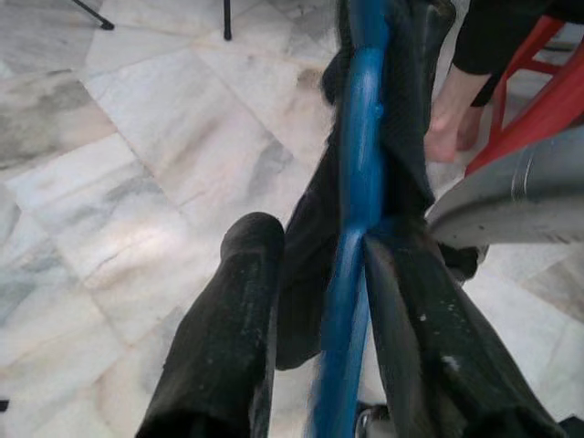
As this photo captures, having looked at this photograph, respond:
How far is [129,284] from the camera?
2.656 feet

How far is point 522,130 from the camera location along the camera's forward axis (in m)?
0.725

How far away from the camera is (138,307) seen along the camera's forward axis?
0.792 meters

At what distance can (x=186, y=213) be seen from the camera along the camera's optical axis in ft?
2.863

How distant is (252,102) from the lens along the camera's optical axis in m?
0.983

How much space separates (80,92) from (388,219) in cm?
110.0

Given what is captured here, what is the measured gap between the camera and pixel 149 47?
1022 millimetres

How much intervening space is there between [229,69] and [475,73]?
638 mm

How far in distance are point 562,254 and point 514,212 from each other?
65.8 cm

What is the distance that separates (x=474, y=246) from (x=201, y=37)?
957 millimetres

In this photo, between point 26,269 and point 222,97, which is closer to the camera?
point 26,269

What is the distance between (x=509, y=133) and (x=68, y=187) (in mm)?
1006

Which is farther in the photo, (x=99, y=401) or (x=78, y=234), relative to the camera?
(x=78, y=234)

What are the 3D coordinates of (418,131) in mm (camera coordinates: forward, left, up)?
(109, -38, 27)

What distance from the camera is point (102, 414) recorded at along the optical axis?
0.716 metres

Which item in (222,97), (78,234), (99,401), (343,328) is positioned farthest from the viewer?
(222,97)

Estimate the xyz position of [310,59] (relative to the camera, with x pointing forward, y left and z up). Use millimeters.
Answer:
(1036, -59, 466)

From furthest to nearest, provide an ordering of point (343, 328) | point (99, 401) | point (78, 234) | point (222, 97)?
1. point (222, 97)
2. point (78, 234)
3. point (99, 401)
4. point (343, 328)

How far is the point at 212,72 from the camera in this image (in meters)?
1.008

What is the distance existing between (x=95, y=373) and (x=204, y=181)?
47.8 centimetres

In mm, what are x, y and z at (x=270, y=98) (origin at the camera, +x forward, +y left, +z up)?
(989, 53, 339)

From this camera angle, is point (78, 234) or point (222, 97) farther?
point (222, 97)

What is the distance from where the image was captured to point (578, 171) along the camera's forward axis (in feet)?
0.932
